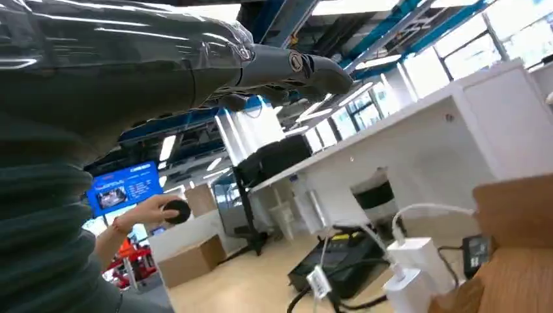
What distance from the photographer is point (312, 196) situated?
3.701 ft

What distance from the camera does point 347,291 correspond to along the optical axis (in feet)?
1.590
